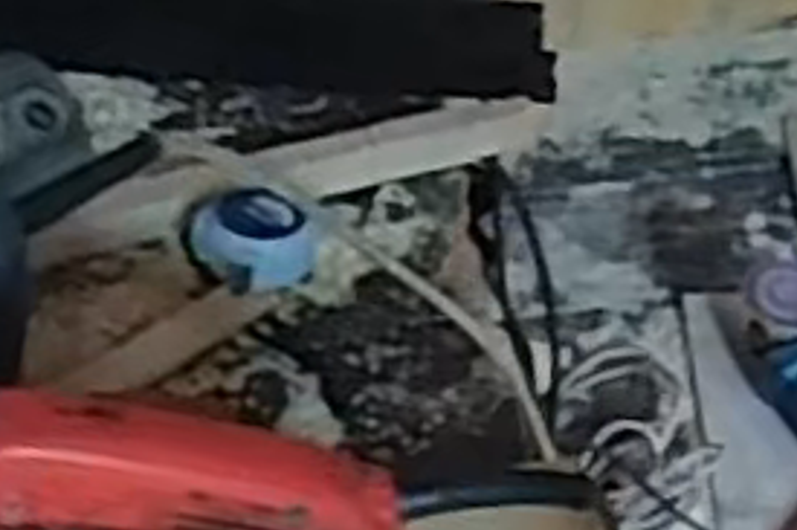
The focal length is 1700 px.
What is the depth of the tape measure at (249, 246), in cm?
78.5
